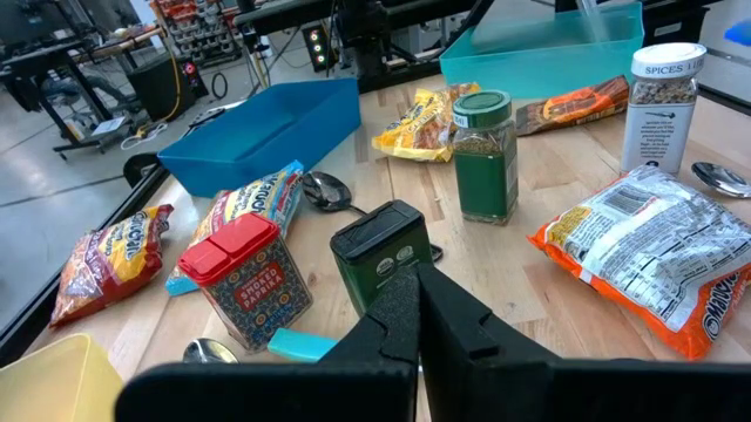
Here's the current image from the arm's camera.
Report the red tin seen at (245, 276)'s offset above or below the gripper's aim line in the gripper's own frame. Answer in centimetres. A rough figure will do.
7 cm down
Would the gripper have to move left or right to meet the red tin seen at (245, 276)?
Left
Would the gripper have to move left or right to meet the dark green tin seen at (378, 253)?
Left
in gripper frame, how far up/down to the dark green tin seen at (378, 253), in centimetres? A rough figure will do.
4 cm down
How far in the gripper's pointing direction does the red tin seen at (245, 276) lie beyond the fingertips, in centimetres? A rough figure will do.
13 cm
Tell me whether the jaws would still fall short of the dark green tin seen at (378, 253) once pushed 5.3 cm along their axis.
Yep
